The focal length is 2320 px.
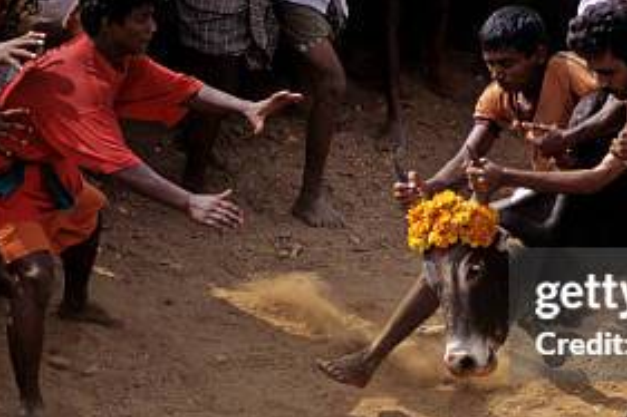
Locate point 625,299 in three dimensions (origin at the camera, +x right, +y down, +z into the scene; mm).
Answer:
(1215, 356, 8983)

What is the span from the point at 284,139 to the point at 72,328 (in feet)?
7.72

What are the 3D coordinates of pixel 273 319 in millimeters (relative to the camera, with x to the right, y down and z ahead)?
(-180, 501, 10429)

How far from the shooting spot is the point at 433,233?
8.95 metres

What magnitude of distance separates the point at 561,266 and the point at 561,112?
25.1 inches

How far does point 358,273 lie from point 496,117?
76.2 inches

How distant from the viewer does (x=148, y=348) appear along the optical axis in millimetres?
9986

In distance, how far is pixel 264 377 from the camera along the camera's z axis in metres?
9.85

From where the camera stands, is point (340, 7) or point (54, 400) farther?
point (340, 7)

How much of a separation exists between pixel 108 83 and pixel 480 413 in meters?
2.08

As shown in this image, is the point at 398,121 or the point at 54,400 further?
the point at 398,121

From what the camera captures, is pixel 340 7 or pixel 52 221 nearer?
pixel 52 221

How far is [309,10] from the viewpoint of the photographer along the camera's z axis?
1101 centimetres

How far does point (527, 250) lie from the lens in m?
9.18

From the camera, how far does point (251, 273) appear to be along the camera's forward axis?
10.9m

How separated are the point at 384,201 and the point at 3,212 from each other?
10.6 feet

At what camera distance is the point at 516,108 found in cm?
912

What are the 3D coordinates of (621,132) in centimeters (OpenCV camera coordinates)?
(110, -27, 824)

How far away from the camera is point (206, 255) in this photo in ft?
36.1

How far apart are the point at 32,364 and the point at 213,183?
2.67m

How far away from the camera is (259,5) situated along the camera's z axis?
11.0 metres
